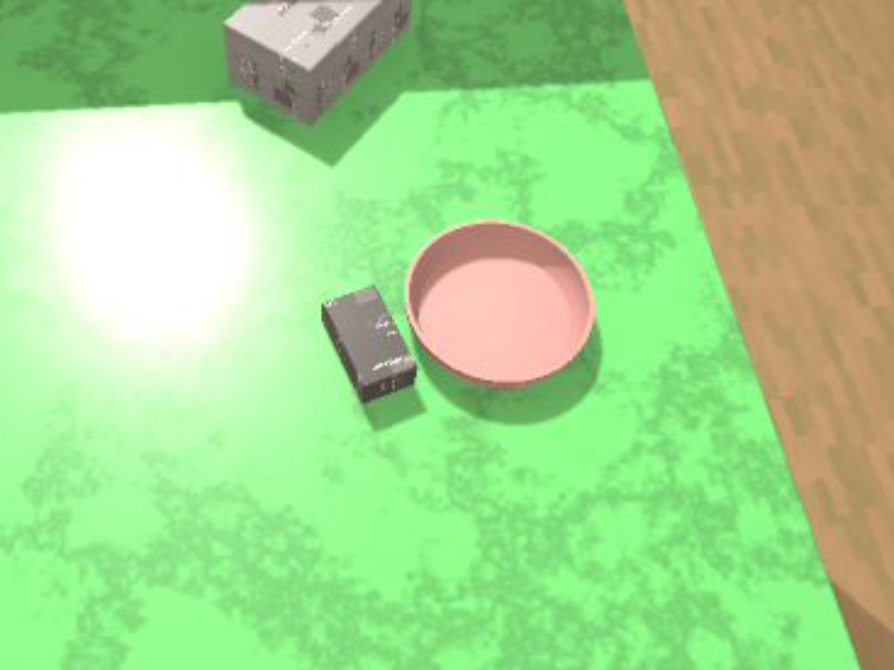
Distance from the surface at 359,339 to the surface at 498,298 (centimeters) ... 10
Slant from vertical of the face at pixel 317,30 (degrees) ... 90
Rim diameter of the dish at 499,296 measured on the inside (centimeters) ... 10
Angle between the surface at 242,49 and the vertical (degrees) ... 1
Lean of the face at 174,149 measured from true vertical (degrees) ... 90
